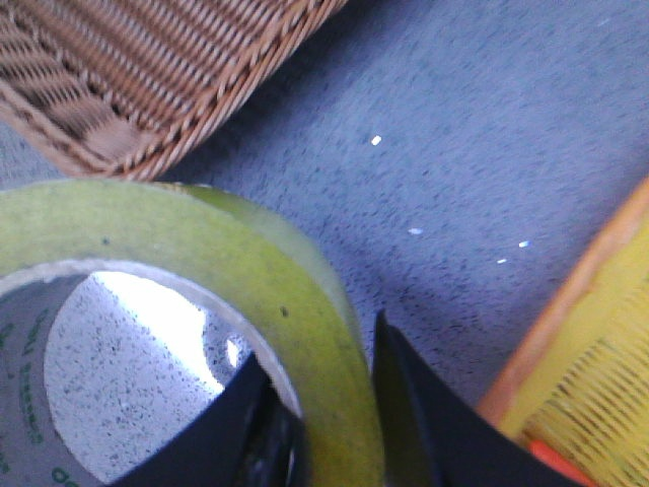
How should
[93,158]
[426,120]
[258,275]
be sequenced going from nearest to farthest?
[258,275]
[93,158]
[426,120]

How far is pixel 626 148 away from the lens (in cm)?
31.1

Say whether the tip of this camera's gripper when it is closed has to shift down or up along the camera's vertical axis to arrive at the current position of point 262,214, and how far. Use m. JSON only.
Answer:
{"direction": "up", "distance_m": 0.036}

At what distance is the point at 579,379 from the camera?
27.3 centimetres

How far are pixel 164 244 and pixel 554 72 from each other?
1.002 ft

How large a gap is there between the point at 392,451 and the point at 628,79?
0.321m

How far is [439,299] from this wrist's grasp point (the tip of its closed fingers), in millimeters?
187

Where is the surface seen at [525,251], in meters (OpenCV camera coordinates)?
(0.121, 0.012, 0.298)

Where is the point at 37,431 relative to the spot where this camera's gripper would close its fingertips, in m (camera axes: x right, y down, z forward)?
(-0.079, 0.021, 0.018)

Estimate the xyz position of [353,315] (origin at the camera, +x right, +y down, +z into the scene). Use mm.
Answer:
(7, 19, 116)

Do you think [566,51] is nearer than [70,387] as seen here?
No

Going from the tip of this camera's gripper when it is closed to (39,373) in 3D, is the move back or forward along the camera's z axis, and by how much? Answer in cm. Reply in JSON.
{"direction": "forward", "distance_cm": 2.6}

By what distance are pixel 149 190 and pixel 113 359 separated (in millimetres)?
222

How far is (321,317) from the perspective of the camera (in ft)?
0.309

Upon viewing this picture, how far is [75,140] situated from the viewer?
235 millimetres

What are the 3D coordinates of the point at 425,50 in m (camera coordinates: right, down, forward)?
(0.066, -0.116, 0.320)

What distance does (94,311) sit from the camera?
0.287m

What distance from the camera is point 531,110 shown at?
12.38 inches

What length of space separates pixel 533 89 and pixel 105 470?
334 mm

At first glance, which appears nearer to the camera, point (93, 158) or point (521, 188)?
point (93, 158)

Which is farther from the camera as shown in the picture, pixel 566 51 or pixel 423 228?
pixel 566 51

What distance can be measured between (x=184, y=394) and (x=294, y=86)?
0.635ft

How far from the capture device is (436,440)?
2.77 inches

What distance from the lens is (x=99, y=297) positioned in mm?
288

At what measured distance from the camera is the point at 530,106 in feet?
1.033

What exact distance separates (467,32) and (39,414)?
0.309m

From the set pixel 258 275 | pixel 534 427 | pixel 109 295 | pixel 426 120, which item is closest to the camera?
pixel 258 275
